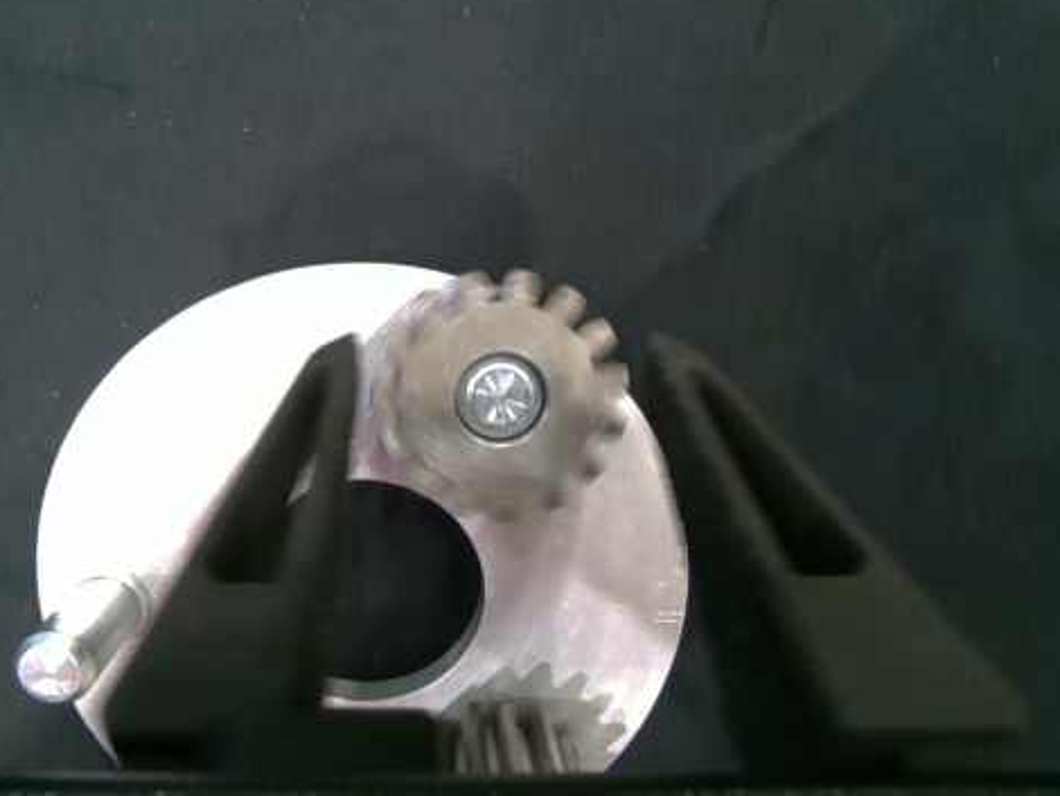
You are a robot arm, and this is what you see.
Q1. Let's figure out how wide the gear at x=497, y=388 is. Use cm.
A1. Roughly 4.0 cm

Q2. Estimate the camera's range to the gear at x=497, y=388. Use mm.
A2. Roughly 114 mm

